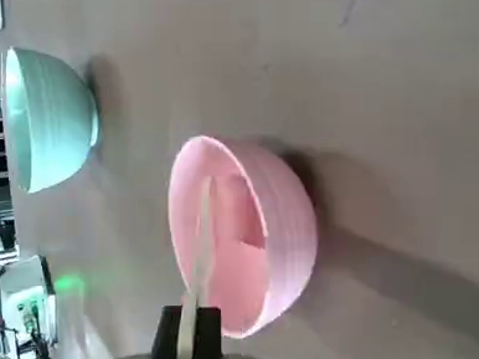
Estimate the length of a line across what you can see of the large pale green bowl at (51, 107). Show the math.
Physical size ~ 16.4 cm
Edge pixels: (43, 53), (61, 180)
Size in pixels = sqrt((61 - 43)**2 + (180 - 53)**2) = 128 px
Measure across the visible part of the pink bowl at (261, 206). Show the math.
Physical size ~ 10.9 cm
Edge pixels: (243, 142), (243, 336)
Size in pixels = 336 - 142 = 194 px
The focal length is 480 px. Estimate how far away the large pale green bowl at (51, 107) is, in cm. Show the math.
Depth = focal length * physical size / size in pixels = 480 * 16.4 / 128 = 61.5 cm
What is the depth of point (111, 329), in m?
0.75
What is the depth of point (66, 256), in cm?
100.8
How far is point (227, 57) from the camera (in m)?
0.35
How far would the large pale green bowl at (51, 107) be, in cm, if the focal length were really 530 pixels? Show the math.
Depth = focal length * physical size / size in pixels = 530 * 16.4 / 128 = 67.9 cm
